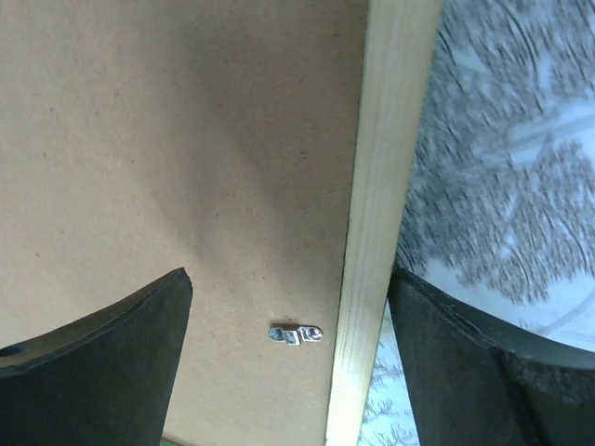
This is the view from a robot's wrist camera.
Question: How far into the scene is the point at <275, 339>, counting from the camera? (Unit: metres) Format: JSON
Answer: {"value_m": 0.182}

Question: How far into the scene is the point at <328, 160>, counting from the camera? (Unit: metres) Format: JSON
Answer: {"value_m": 0.128}

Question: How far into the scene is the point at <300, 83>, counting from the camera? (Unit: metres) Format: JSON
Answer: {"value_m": 0.118}

